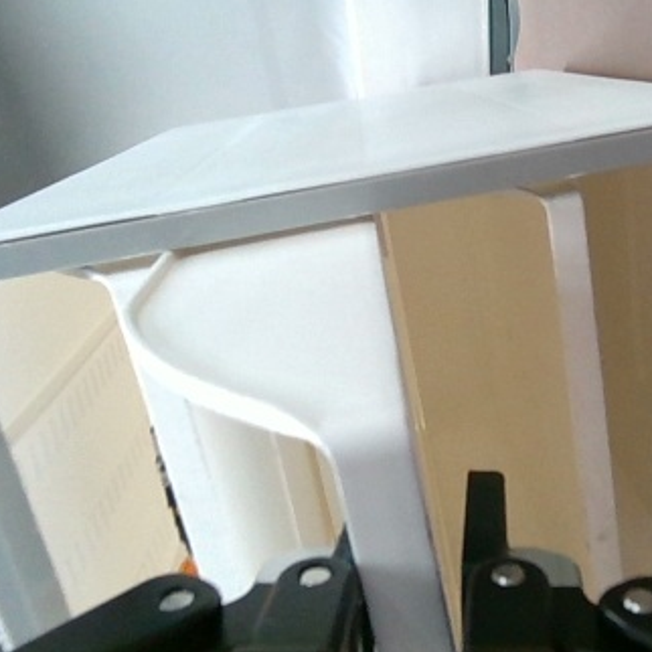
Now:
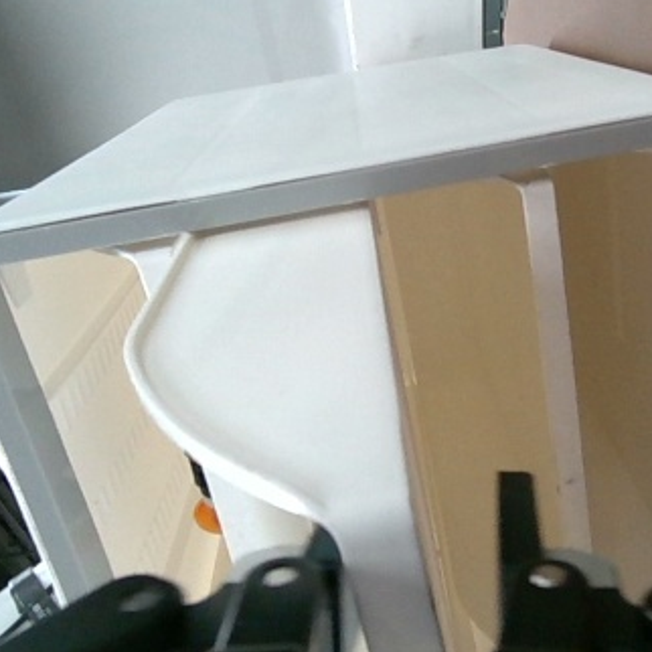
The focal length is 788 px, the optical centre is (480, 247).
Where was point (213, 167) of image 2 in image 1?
[203, 182]
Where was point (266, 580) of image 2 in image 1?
on the gripper
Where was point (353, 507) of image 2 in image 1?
moved
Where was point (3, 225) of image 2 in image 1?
out of view
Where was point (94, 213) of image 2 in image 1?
[63, 229]
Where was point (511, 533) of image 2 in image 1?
on the gripper
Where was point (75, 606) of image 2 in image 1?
on the gripper
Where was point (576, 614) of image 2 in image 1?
on the gripper
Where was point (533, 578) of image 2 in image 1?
on the gripper
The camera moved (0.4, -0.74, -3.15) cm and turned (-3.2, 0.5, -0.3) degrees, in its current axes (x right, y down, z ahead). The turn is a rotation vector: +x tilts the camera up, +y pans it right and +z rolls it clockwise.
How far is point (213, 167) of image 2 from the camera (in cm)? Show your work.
In image 1: (203, 182)
Lens distortion: small
With the camera's turn undone = (203, 182) rotated by (3.2, -0.5, 0.3) degrees = (194, 136)
Disparity in y = 136 - 167 = -31 px
Pixels from centre = 136 - 247 = -111 px
Depth = (focal length * move down - pixels from centre * move ahead) / disparity = (788 * (-0.74) - (-111) * (-3.15)) / (-31) = (-583.12 - 349.65) / (-31) = -932.77 / (-31) = 30.1 cm
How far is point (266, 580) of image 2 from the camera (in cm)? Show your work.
In image 1: it moves with the camera, so can't triangulate
Depth ≈ 11.7 cm
